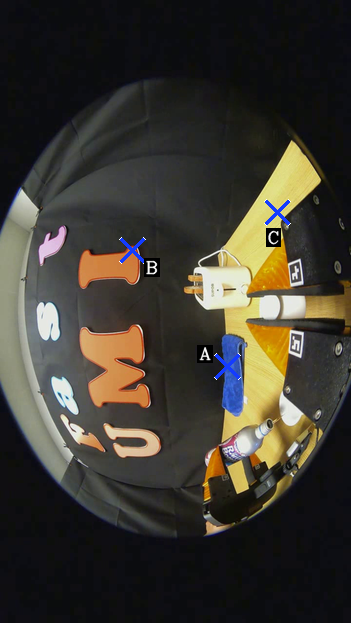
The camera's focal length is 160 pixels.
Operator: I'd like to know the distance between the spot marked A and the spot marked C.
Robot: 55.7 cm.
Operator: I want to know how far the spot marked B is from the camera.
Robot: 54.8 cm.
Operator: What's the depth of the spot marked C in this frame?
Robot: 21.8 cm.
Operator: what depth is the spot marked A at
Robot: 57.0 cm.
